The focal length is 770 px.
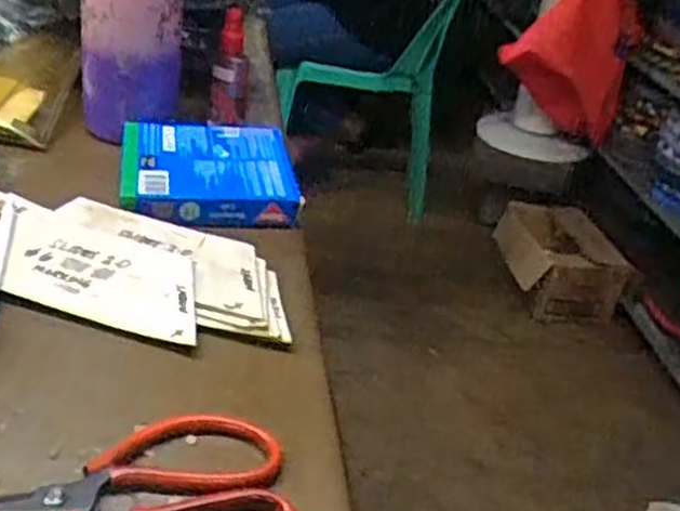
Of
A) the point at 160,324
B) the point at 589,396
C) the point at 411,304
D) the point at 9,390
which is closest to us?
the point at 9,390

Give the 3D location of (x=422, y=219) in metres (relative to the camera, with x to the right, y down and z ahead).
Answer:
(0.214, -0.097, 2.092)

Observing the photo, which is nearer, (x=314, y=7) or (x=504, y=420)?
(x=504, y=420)

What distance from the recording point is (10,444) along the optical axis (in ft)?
1.29

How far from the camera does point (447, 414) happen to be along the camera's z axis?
4.979ft

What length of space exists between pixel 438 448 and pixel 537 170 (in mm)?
829

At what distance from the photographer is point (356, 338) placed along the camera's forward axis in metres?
1.67

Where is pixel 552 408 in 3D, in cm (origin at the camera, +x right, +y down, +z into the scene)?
(40.9, 29.7, 156.4)

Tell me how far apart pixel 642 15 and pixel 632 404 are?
2.815ft

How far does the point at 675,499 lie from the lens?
1.45 m

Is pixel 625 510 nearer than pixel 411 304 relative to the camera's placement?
Yes

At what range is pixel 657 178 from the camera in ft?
5.82

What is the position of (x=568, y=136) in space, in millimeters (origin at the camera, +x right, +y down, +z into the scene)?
(589, -310, 2089)

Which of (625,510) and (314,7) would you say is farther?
(314,7)

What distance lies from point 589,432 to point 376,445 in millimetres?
410

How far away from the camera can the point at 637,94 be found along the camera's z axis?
183.6 centimetres

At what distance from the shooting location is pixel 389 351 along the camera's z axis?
5.435 ft

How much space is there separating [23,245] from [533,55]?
1.43m

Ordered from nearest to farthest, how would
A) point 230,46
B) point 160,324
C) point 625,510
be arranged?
point 160,324, point 230,46, point 625,510

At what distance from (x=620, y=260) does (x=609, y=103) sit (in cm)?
54.0

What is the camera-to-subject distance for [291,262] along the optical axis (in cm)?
57.9

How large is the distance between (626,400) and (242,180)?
3.950ft

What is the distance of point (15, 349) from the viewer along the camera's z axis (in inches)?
17.86
